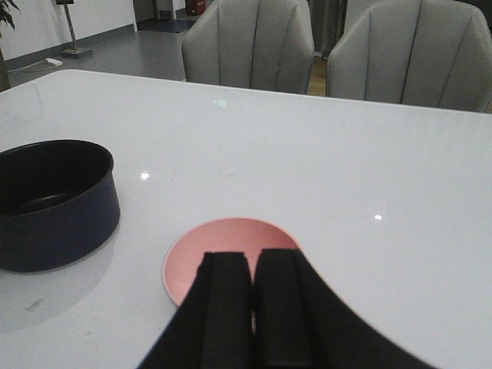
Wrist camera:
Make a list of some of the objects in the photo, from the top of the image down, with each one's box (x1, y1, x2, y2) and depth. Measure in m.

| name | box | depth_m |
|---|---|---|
| gray chair | [182, 0, 314, 94] | 1.365 |
| gray chair | [327, 0, 492, 111] | 1.159 |
| black pot | [0, 140, 120, 272] | 0.532 |
| pink plate | [161, 218, 299, 306] | 0.413 |

